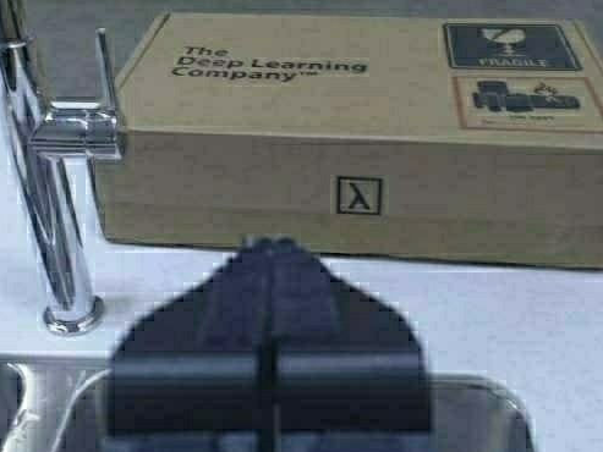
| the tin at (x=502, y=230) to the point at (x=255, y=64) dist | Not visible |
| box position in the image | (x=369, y=143) |
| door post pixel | Not in the image |
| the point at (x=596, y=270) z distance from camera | 73.1 cm |
